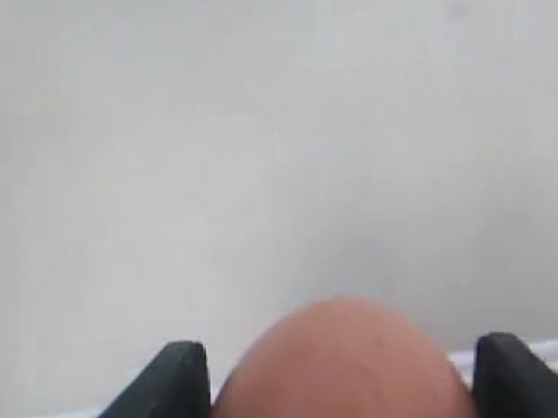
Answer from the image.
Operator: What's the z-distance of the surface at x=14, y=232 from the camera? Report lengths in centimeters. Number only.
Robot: 22.1
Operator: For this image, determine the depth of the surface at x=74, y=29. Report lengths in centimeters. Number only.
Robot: 23.5
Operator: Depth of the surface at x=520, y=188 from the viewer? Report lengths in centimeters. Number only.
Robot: 23.8
